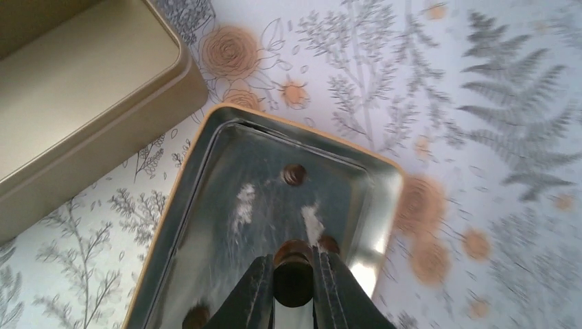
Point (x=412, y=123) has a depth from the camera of 21.9 cm.
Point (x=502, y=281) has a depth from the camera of 21.6 cm.
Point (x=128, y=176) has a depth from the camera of 19.4 cm.
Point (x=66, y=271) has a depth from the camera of 18.6 cm.
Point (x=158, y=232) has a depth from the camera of 17.2 cm.
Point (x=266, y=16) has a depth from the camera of 21.4 cm.
